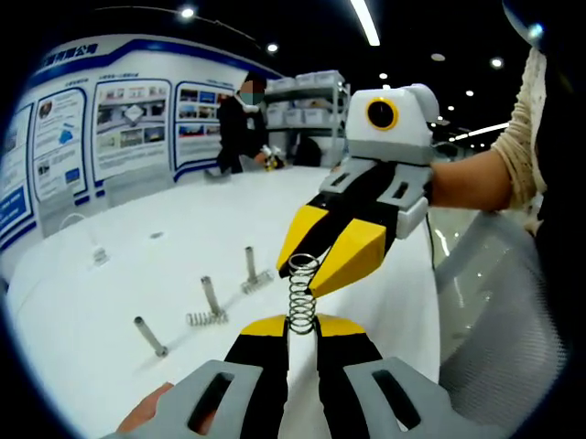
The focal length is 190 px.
Looking at pixel 385,85 and pixel 195,150, the camera sits closer to pixel 195,150.
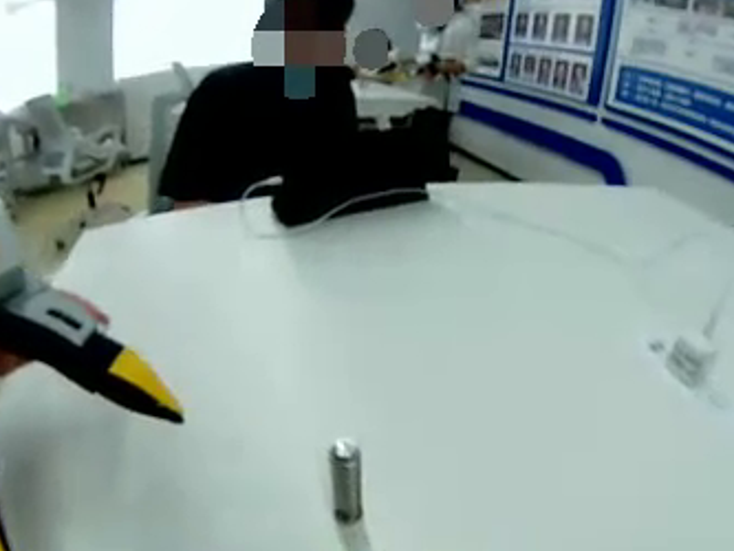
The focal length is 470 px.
Looking at pixel 516,483 and pixel 214,274, the camera sits closer to pixel 516,483.
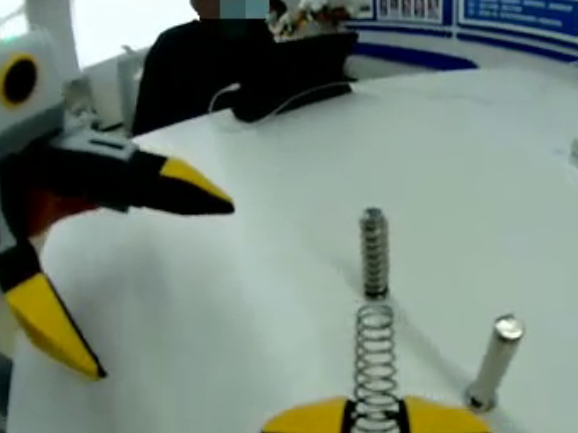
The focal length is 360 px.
Looking at the seated person near 210,48 and pixel 396,242, the camera sits closer to pixel 396,242.
